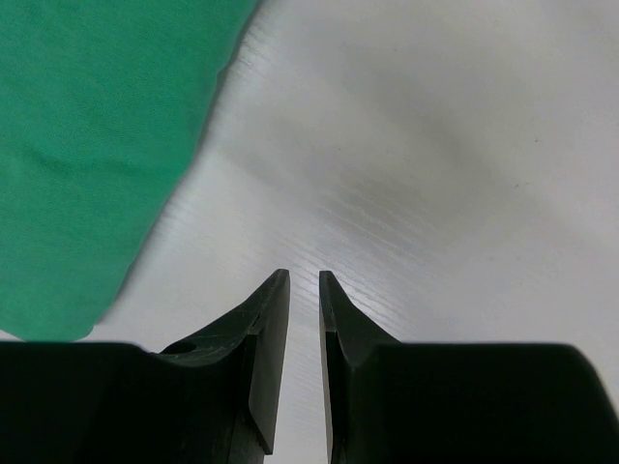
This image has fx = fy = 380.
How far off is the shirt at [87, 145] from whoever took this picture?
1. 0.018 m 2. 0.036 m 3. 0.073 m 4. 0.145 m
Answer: 4.
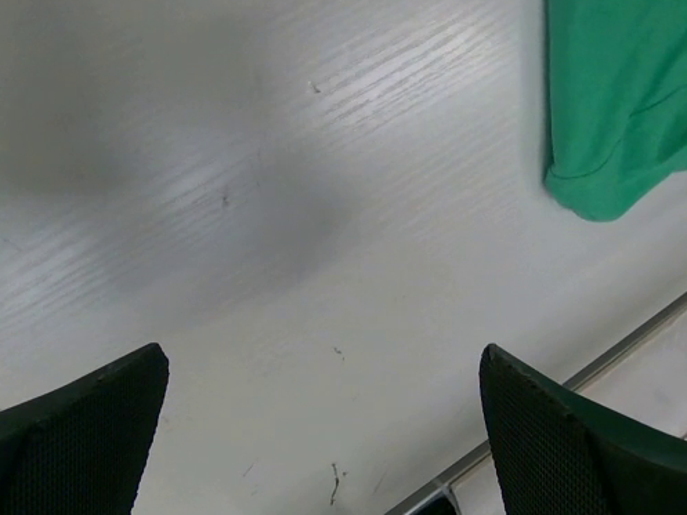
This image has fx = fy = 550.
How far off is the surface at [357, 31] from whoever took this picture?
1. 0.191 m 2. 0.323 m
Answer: 1.
